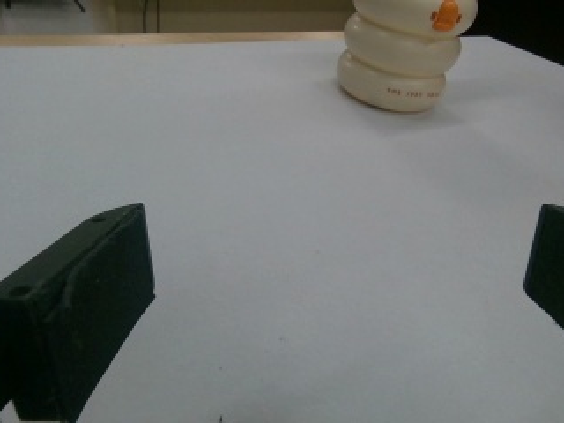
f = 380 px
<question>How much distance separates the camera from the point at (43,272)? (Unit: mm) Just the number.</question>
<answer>65</answer>
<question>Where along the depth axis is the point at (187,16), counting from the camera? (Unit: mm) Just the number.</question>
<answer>1446</answer>
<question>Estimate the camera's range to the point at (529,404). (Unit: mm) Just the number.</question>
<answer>141</answer>
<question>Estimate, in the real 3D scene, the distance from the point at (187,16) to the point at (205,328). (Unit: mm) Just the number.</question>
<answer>1549</answer>
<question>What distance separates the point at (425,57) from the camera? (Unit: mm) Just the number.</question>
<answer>299</answer>
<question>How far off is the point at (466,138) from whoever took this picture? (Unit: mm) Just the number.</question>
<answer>312</answer>
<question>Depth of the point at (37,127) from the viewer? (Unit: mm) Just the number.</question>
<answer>238</answer>
